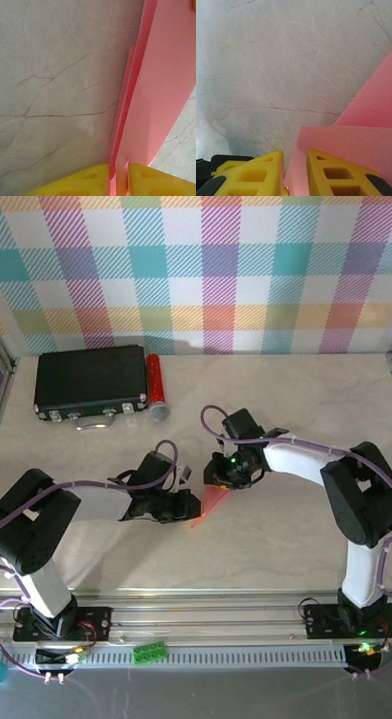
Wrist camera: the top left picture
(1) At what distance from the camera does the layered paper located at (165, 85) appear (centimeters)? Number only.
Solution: 10.5
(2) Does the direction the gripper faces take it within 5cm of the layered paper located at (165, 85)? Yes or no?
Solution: Yes.
